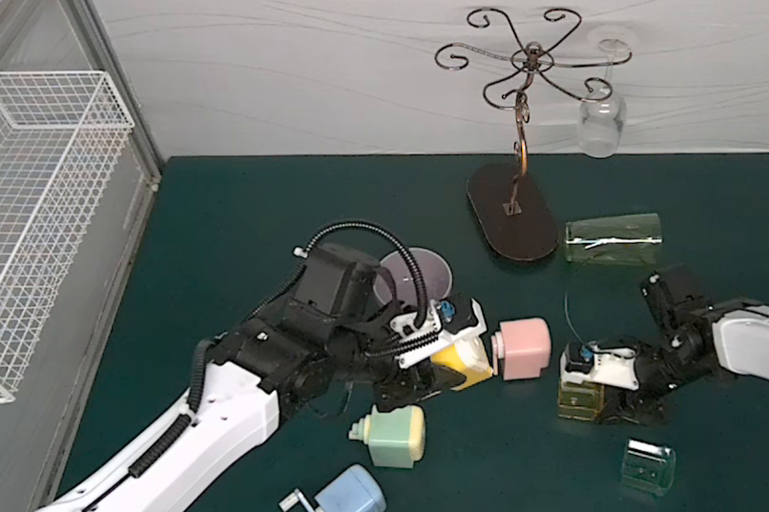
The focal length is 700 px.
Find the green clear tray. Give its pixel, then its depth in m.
(647, 465), 0.891 m
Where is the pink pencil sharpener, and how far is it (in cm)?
(524, 347), 91.4 cm
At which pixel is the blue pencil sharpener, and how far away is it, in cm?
(351, 505), 78.2 cm
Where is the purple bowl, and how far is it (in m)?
(393, 272), 1.014 m
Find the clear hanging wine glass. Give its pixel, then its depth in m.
(598, 115), 0.998 m
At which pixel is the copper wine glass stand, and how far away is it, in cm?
(513, 215), 114.8 cm
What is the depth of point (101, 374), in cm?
97.6
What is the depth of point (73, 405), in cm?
99.3
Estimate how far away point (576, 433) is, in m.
0.92
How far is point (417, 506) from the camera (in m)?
0.86
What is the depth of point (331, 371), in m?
0.61
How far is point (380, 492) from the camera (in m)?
0.81
